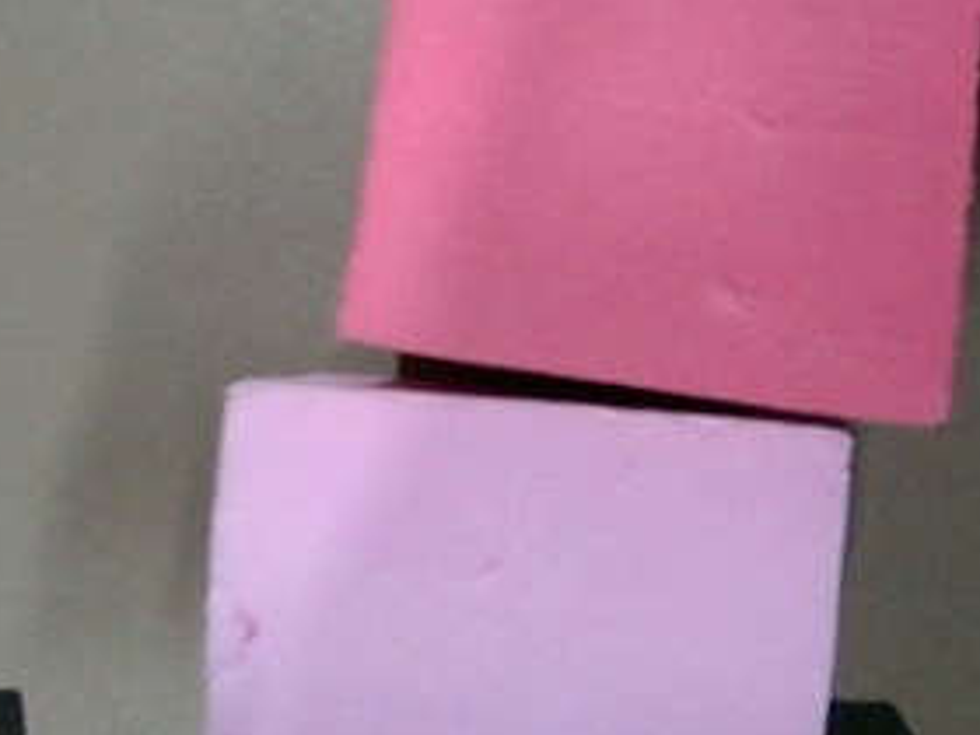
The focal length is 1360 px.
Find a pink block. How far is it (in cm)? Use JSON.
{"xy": [680, 106], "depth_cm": 13.0}
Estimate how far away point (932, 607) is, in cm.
18.3
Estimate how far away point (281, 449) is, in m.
0.13
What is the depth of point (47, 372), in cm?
18.6
